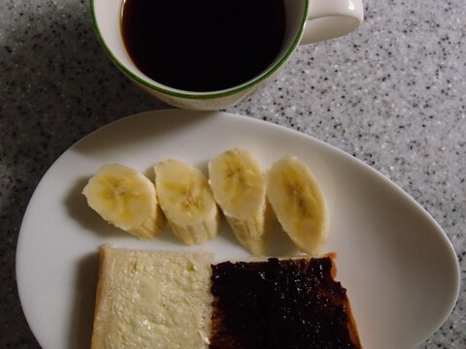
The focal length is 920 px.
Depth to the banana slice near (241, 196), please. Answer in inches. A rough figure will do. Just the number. 16
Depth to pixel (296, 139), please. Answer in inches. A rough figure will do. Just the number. 17
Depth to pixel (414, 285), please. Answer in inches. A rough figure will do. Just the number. 16
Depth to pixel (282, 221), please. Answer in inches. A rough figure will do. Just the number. 16
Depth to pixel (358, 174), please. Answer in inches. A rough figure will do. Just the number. 17
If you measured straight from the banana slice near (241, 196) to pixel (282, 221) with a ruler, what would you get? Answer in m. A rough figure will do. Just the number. 0.02
